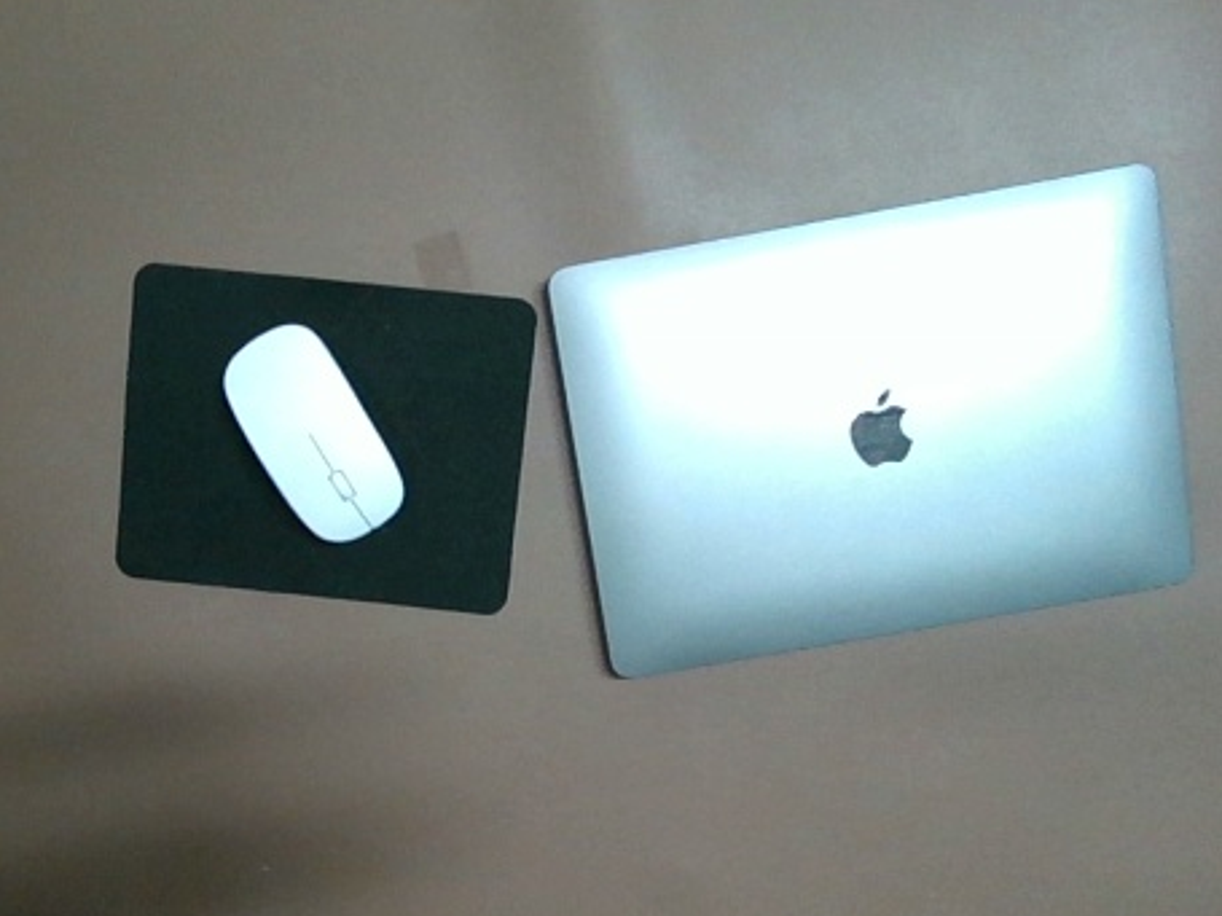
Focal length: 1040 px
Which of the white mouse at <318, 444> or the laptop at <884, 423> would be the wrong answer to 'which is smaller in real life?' the laptop
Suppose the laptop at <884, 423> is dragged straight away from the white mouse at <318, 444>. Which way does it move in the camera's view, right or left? right
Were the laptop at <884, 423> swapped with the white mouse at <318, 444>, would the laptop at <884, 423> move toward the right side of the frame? no
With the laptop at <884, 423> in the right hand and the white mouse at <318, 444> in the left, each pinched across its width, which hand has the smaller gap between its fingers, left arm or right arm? left arm
